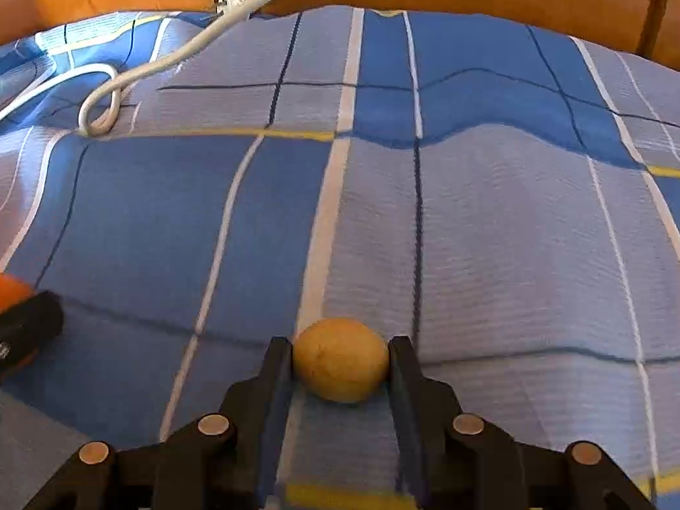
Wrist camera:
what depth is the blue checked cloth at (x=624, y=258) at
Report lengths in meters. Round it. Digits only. 0.14
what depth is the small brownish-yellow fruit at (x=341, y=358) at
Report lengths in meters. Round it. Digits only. 0.11
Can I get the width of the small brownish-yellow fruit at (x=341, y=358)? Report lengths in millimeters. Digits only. 27
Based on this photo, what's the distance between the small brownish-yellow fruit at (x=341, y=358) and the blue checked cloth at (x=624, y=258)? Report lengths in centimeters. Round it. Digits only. 13
